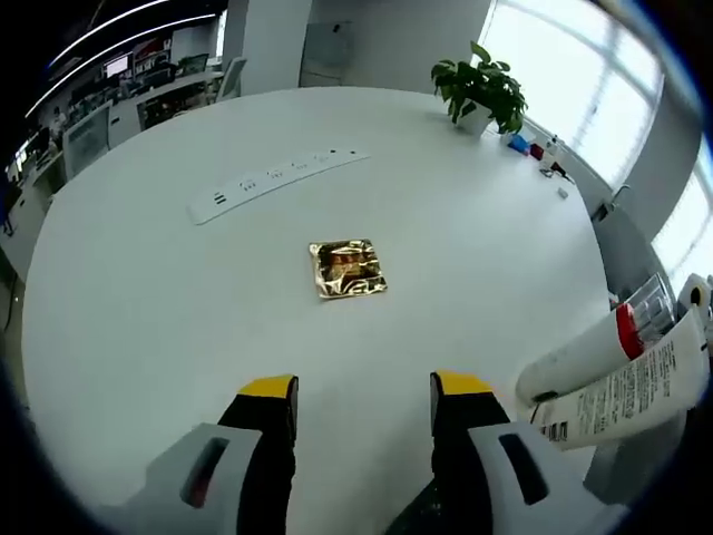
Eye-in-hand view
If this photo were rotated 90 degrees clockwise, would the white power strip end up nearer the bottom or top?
top
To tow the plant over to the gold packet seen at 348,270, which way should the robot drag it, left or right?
left
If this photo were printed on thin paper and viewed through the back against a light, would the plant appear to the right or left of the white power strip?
left
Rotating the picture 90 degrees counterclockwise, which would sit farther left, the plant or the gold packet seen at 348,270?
the plant
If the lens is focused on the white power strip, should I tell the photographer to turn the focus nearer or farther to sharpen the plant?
farther
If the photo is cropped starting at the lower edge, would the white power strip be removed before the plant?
yes
